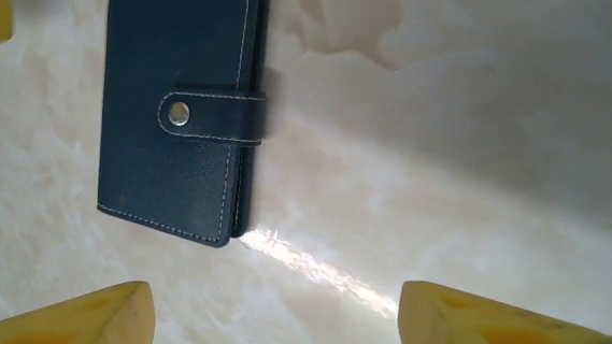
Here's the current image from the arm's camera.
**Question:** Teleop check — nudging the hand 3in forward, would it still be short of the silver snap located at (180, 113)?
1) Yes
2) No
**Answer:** 1

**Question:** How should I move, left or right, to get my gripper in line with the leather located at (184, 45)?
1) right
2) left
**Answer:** 2

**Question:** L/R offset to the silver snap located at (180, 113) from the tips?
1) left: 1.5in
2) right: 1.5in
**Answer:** 1

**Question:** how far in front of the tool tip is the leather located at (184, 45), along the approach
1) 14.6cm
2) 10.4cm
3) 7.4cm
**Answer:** 2

